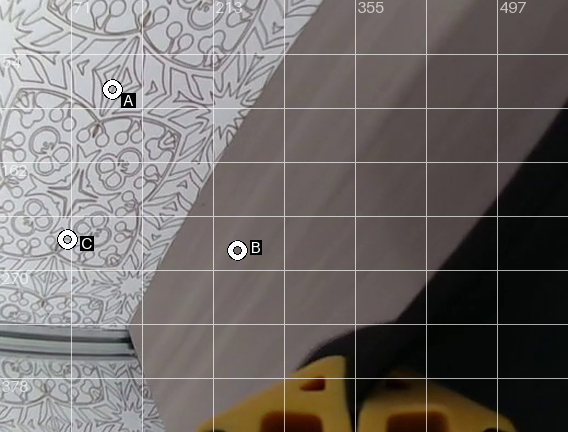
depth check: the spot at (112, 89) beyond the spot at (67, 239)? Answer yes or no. no
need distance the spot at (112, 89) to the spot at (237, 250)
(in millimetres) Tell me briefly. 158 mm or so.
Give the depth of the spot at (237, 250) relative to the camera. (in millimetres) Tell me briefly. About 352 mm.
